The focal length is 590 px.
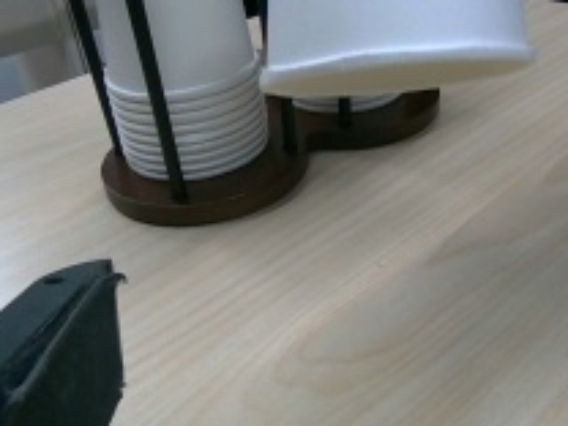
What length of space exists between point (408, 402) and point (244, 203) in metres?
0.13

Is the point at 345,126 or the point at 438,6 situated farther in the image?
the point at 345,126

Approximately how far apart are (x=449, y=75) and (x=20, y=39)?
1567 millimetres

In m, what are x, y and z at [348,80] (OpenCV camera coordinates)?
(0.017, -0.034, 0.156)

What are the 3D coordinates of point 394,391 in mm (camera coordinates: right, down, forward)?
(35, 57, 183)

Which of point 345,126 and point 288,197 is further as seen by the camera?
point 345,126

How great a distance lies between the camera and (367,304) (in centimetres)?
21.8

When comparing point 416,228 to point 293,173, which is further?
point 293,173

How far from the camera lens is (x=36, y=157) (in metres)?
0.35

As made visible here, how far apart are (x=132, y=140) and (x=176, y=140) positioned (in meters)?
0.03

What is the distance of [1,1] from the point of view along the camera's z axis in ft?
4.73

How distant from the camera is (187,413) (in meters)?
0.18

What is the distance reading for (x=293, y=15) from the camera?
0.507 feet

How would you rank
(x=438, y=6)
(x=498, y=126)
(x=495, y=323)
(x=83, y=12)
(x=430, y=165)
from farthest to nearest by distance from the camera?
(x=498, y=126) > (x=430, y=165) > (x=83, y=12) > (x=495, y=323) > (x=438, y=6)

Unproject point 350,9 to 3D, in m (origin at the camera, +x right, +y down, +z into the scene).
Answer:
(0.016, -0.049, 0.145)

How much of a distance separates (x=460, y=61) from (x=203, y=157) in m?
0.15

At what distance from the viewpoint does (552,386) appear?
0.18 meters

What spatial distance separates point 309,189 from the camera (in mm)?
291

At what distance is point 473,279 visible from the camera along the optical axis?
22.4 centimetres

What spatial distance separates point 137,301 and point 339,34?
137 millimetres

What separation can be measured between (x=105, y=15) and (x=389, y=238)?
154 mm

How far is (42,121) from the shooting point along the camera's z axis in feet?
1.30

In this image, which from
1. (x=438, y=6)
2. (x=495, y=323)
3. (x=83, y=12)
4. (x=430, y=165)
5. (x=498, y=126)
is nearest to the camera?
(x=438, y=6)
